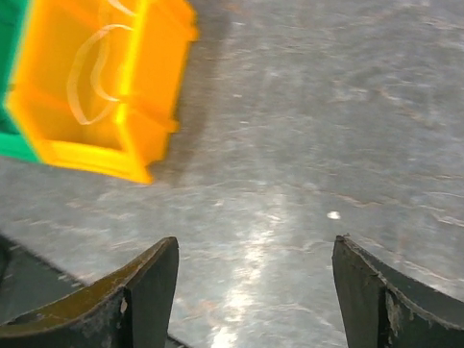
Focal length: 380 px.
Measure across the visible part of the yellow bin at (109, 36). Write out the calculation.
Real size ≈ 13.4 cm
Edge pixels: (19, 50), (179, 83)
Apparent size = sqrt((179 - 19)^2 + (83 - 50)^2) = 163 px
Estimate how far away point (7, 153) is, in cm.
37.0
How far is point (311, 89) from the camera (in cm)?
31.1
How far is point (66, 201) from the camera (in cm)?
38.3
